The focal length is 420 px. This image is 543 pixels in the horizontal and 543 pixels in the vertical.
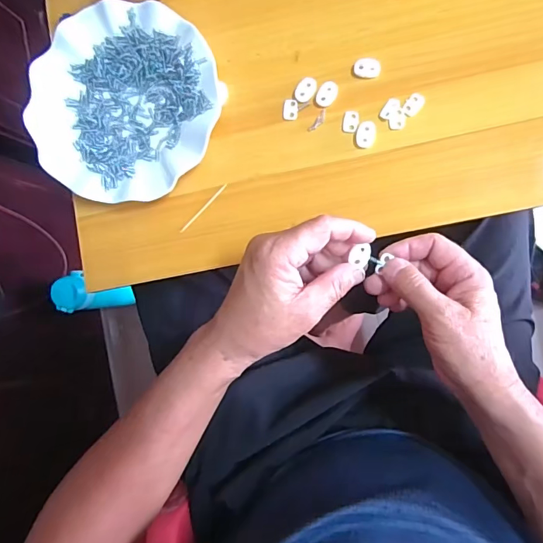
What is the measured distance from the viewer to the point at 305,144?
0.382m

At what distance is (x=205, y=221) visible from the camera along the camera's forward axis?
1.301 feet

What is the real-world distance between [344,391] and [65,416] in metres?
0.674

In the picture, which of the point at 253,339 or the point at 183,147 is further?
the point at 183,147

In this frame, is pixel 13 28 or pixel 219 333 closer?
pixel 219 333

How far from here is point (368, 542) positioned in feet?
0.934

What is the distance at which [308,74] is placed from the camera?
0.380 m

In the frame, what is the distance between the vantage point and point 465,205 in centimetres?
34.8

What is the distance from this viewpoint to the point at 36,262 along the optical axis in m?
0.819

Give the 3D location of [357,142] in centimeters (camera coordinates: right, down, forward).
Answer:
(7.9, -11.7, 36.9)

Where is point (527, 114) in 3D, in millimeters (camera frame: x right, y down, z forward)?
(219, -134, 337)

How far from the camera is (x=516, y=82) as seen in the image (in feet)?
1.113

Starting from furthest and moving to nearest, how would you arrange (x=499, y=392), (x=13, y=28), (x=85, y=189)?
(x=13, y=28)
(x=85, y=189)
(x=499, y=392)

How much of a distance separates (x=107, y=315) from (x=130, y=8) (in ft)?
2.270

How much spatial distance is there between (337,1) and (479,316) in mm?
308

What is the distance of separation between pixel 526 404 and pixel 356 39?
0.333 m

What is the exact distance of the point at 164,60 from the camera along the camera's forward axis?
15.59 inches

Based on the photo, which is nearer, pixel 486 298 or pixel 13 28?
pixel 486 298

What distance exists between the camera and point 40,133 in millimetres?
414

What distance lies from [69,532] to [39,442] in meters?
0.600

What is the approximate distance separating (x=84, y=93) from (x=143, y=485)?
1.172 feet

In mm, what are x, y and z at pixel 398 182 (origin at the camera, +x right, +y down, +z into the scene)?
(114, -79, 362)

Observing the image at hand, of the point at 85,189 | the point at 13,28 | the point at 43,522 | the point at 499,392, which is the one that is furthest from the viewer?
the point at 13,28
